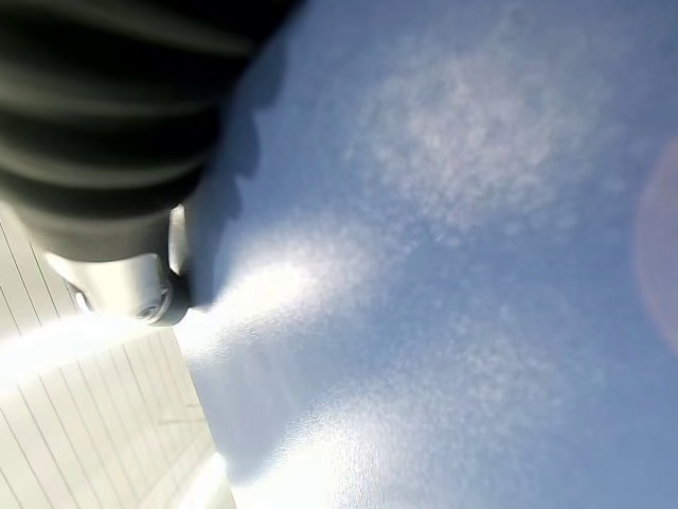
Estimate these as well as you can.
**Please report how much more distance separates the camera from the spot at <355, 478> than from the spot at <605, 344>. Use a full sentence.**
The difference in camera distance, the spot at <355, 478> minus the spot at <605, 344>, is 1.7 in.

**Under 1.1 in from the camera, the spot at <327, 386>? Return a boolean.**
False

**How far is the spot at <424, 461> beyond the spot at <428, 187> as seen from the camera? Use a full sentence.**
The depth of the spot at <424, 461> minus the depth of the spot at <428, 187> comes out to 1.0 in.

**What's the straight distance from the spot at <424, 461> over to the spot at <327, 386>? Use a full sentence.**
Going straight from the spot at <424, 461> to the spot at <327, 386> covers 0.9 in.

**Quick one: depth of the spot at <154, 167>? Use a full sentence.**
The camera is separated from the spot at <154, 167> by 2.0 in.

**What is the Euclidean distance between the spot at <428, 187> and the spot at <623, 86>? Use a full sentence.**
Taking depth into account, the spot at <428, 187> and the spot at <623, 86> are 0.7 in apart.

